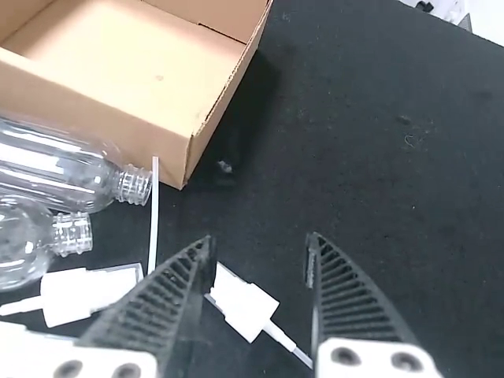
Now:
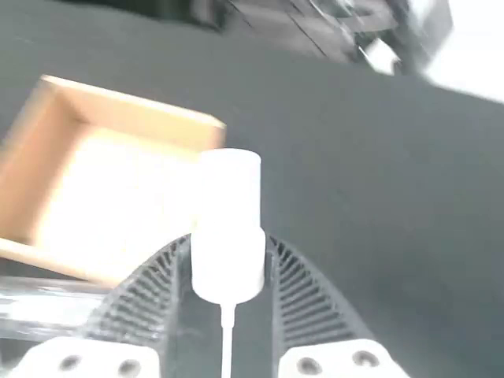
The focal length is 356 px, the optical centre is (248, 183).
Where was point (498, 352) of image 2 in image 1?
out of view
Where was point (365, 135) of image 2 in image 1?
[431, 62]
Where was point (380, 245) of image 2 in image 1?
[447, 181]
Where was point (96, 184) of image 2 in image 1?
[89, 36]
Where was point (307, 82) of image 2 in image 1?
out of view
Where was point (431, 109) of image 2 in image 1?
[501, 56]
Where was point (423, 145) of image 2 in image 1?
[493, 87]
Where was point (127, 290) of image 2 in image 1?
on the gripper
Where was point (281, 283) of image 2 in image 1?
on the gripper
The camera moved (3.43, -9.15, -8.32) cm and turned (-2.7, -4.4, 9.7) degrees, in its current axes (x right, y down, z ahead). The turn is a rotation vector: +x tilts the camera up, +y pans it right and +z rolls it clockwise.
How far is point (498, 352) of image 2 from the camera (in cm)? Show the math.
Match in image 1: out of view, so can't triangulate
Depth by eye ~ 28.4 cm
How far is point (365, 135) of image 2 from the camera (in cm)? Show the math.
Match in image 1: (431, 62)
Lens distortion: small
Without the rotation = (431, 62) rotated by (2.7, 4.4, -9.7) degrees = (445, 4)
Disparity in y = 4 - 135 = -131 px
Pixels from centre = 4 - 183 = -179 px
Depth = (focal length * move down - pixels from centre * move ahead) / disparity = (356 * (-9.15) - (-179) * (-8.32)) / (-131) = (-3257.4 - 1489.28) / (-131) = -4746.68 / (-131) = 36.2 cm
